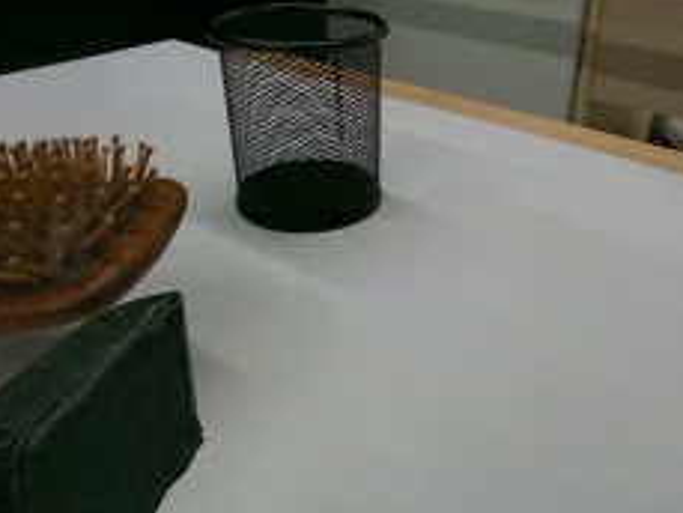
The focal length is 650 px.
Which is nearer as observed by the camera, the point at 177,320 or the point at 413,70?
the point at 177,320

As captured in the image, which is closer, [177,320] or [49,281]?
[177,320]

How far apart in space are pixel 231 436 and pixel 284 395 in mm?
26

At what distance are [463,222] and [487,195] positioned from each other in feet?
0.127

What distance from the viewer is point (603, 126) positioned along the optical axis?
1.590 meters

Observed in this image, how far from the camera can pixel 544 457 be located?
21.0 centimetres

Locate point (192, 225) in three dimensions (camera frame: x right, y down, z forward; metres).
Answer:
(-0.079, -0.017, 0.362)

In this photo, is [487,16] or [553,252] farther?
[487,16]

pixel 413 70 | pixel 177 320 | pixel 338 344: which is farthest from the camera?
pixel 413 70

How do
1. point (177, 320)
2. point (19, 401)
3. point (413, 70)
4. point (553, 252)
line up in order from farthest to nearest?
point (413, 70) > point (553, 252) > point (177, 320) > point (19, 401)

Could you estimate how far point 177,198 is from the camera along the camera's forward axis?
0.827 ft

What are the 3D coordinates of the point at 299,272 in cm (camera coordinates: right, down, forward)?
(-1.9, 0.8, 31.6)

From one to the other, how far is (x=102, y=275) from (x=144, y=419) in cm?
13.8

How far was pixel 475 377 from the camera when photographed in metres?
0.246

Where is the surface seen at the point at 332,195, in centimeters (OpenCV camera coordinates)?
(-0.3, -3.2, 34.4)

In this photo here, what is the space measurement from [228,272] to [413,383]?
0.382 ft

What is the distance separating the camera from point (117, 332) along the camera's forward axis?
8.4 cm

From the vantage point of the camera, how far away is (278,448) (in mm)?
222

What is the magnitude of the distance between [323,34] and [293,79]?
0.070 meters

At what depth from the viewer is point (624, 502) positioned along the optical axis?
19.2 centimetres

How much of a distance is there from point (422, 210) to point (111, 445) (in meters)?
0.306

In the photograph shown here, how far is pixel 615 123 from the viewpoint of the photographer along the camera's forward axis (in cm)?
162.6

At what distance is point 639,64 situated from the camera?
1.338 meters
